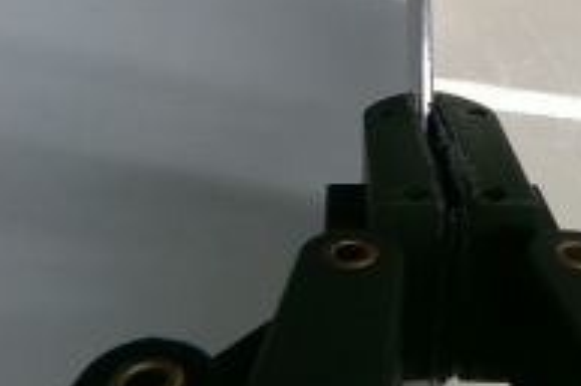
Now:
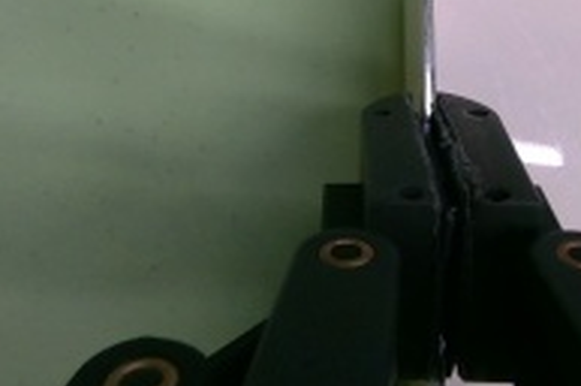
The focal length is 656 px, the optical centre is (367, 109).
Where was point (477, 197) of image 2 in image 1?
on the gripper
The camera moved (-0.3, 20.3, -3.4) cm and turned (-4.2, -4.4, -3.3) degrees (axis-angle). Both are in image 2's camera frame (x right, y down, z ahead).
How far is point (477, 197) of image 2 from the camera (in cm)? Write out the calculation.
Match in image 1: it moves with the camera, so can't triangulate
Estimated depth ≈ 7.7 cm
